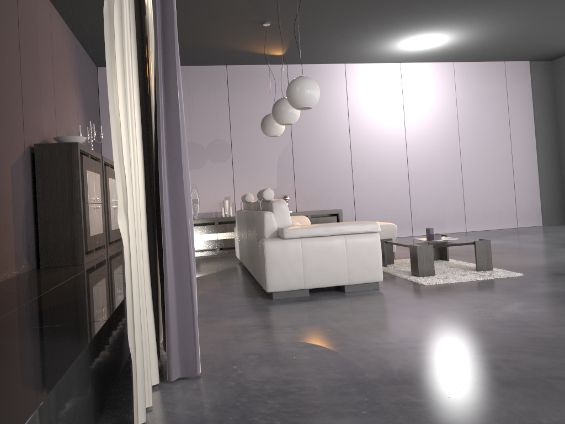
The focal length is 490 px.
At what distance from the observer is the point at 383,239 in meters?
5.07

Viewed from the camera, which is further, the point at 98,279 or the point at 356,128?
the point at 356,128

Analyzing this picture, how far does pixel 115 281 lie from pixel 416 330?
1.85 metres

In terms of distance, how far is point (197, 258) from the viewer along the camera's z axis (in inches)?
279

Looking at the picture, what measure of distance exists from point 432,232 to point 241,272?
2044mm

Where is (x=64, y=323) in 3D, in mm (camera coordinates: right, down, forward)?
(-878, 548, 1972)

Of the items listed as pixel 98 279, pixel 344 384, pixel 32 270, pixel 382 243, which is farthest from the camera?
pixel 382 243

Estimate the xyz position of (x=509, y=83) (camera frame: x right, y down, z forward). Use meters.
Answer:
(4.09, -1.88, 8.80)

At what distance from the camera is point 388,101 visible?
8389 mm

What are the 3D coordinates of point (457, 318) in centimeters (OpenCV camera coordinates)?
(100, 75, 281)

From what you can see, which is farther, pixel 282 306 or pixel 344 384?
pixel 282 306

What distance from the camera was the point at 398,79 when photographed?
8432 mm

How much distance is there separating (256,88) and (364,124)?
194cm

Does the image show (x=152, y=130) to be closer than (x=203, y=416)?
No

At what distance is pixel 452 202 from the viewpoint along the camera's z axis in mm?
8520

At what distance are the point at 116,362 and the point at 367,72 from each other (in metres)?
7.11

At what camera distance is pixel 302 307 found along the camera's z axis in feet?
11.1

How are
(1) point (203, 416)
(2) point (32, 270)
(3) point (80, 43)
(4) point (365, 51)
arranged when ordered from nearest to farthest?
(1) point (203, 416) → (2) point (32, 270) → (3) point (80, 43) → (4) point (365, 51)

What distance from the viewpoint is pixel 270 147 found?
7994mm

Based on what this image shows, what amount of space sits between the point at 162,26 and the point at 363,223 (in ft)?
7.50

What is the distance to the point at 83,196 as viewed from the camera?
4388 mm

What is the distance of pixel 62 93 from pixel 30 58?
103cm

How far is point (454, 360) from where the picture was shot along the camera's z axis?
213 centimetres
